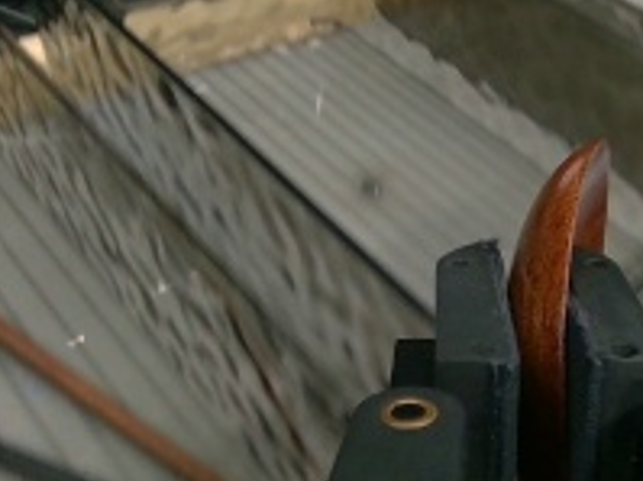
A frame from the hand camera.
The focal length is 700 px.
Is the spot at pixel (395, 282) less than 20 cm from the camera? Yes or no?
Yes
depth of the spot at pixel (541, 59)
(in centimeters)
29.2 cm
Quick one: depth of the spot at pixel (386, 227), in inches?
11.1 in
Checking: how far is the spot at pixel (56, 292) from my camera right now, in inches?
10.0 in
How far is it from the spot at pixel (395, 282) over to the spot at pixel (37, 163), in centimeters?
15.3 cm
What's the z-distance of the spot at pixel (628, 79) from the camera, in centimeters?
26.3 cm
